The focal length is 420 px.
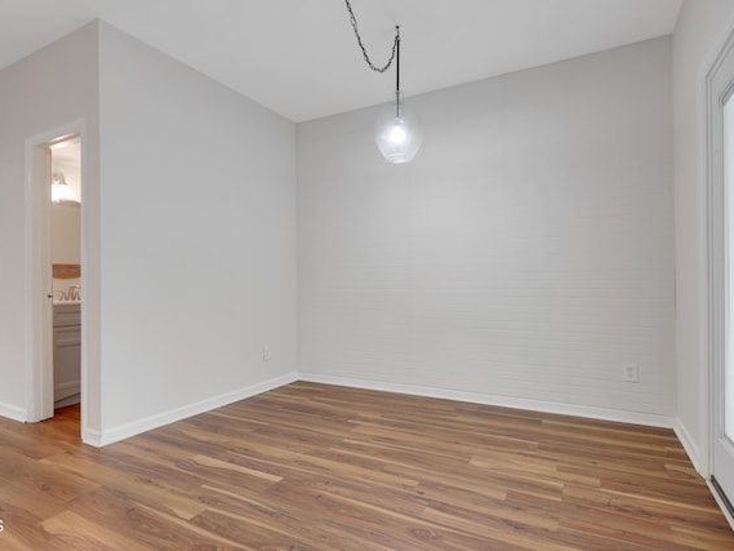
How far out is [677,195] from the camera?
280cm

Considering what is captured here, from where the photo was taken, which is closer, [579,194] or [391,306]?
[579,194]

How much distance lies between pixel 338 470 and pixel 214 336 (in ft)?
5.86

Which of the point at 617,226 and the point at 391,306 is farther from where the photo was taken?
the point at 391,306

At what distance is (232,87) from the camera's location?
3.80 meters

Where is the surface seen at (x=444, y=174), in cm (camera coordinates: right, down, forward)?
(70, -91, 376)

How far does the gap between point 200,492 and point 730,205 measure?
9.59 feet

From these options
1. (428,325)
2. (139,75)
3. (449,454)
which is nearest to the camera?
(449,454)

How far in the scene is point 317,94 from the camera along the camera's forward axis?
3946 millimetres

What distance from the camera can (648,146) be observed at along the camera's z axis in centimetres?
300

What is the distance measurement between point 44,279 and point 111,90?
1565 mm

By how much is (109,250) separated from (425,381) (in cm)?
274

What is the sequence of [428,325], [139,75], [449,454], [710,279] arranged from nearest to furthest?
[710,279]
[449,454]
[139,75]
[428,325]

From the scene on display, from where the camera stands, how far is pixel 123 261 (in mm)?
2898

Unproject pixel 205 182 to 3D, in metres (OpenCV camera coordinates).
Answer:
(-1.35, -0.78, 3.53)

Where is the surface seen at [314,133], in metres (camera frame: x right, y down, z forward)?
(-0.57, -1.53, 4.51)

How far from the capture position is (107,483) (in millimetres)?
2261

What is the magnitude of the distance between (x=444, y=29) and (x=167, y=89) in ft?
6.94

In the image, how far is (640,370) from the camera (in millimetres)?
3013

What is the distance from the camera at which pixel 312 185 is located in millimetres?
4518

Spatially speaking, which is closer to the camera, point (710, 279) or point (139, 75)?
point (710, 279)

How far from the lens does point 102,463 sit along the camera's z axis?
250cm

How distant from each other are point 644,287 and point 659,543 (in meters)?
1.86
